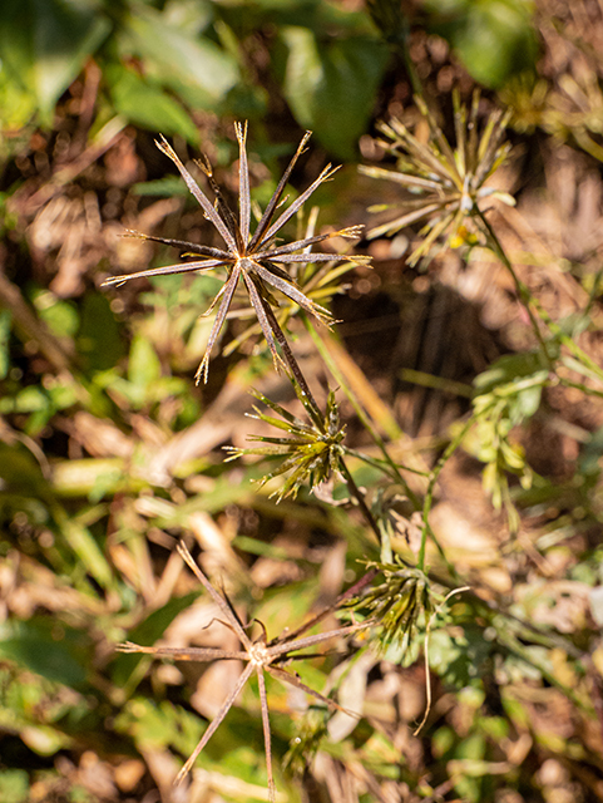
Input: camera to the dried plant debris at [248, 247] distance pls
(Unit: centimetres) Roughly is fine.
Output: 9
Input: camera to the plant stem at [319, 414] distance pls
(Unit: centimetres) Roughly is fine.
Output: 10
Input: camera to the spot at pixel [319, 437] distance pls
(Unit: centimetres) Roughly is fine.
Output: 10
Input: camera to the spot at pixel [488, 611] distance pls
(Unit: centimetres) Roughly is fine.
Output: 13
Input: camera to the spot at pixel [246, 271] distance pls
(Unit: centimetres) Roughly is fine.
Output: 9
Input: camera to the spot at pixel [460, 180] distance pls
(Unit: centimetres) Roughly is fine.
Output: 11
